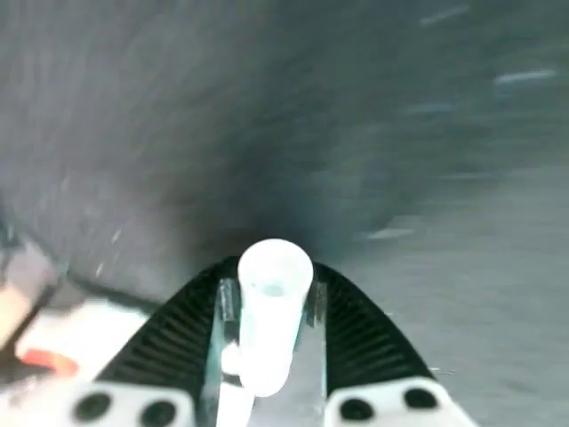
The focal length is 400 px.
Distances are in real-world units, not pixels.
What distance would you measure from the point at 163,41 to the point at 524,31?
7.2cm

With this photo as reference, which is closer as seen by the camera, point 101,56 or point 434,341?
point 101,56

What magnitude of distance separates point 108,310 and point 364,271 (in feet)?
0.372

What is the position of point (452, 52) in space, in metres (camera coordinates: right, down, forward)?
(0.030, -0.031, 0.077)

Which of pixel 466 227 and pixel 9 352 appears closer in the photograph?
pixel 466 227

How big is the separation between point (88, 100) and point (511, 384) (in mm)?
172

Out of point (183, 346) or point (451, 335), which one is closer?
point (183, 346)

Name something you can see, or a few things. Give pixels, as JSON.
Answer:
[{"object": "white stick", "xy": [271, 308]}]

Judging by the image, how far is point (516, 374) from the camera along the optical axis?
149mm

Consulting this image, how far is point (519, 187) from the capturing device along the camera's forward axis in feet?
0.315

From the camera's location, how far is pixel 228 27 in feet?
0.271

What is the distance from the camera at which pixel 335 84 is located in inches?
3.38

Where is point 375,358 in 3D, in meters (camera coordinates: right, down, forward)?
(0.018, 0.032, 0.090)

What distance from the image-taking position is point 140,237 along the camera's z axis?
5.37 inches

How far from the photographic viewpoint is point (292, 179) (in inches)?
4.17

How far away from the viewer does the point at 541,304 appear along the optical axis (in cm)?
12.2

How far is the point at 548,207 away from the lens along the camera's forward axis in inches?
3.89

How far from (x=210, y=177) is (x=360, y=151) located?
1.67 inches
